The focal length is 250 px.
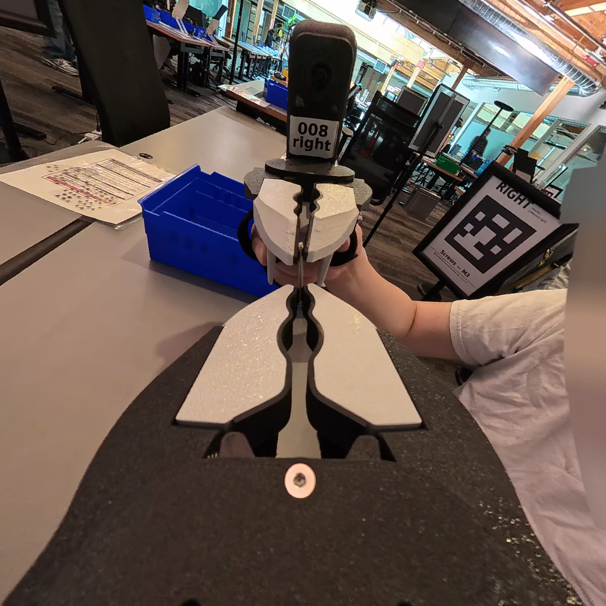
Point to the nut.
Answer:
(300, 303)

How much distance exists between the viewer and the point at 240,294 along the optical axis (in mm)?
443

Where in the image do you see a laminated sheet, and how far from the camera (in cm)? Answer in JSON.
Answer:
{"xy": [88, 183], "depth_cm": 49.2}

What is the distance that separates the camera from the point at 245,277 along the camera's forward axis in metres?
0.42

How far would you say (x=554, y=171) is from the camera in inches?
196.80

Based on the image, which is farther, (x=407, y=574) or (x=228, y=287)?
(x=228, y=287)

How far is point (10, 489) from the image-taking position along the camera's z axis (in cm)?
19.7

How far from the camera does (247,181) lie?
6.77 inches

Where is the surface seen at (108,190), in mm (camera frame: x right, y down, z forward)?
(-383, -222, 501)

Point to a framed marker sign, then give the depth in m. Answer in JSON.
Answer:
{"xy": [485, 236], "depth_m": 0.701}

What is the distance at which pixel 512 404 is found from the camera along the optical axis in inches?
13.37

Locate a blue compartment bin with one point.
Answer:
[196, 223]

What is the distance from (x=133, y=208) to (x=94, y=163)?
17.9 centimetres

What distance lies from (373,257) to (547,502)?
7.705 ft

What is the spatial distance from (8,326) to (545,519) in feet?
2.03

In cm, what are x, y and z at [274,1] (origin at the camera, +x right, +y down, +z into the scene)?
(-55.5, -593.3, 499.6)

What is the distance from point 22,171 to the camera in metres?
0.45

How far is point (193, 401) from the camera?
6.8 centimetres

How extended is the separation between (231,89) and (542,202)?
1676mm

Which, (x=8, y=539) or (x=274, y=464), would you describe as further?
(x=8, y=539)

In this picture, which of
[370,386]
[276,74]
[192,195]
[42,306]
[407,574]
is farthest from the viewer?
[276,74]

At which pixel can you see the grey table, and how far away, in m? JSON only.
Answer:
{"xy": [82, 311], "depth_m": 0.315}
